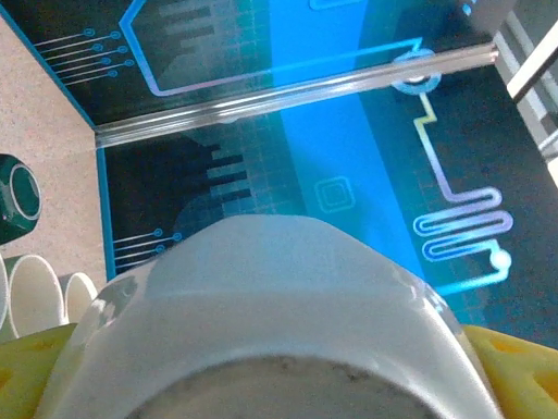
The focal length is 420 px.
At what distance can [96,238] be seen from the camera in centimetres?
76.5

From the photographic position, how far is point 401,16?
85.2cm

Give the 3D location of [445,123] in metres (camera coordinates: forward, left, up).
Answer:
(0.950, -0.371, 0.192)

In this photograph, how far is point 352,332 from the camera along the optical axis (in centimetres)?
6.3

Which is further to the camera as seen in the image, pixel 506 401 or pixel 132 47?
pixel 132 47

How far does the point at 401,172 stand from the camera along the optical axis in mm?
916

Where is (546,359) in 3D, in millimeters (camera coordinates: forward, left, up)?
(77, -47, -26)

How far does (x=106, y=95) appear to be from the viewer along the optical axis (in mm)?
850

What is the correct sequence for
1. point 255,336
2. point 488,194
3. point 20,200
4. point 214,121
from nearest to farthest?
point 255,336 < point 20,200 < point 488,194 < point 214,121

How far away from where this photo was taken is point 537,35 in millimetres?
2964

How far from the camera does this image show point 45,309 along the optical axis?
0.357 m

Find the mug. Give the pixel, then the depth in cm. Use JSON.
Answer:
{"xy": [274, 316], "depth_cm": 6.4}

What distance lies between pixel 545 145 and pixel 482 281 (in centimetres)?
245.0

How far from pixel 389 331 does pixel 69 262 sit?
2.178 ft

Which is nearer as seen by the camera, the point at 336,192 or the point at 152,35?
the point at 152,35

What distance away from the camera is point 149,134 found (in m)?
0.952

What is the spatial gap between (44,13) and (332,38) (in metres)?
0.530

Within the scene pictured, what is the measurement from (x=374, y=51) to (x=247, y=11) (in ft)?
1.078
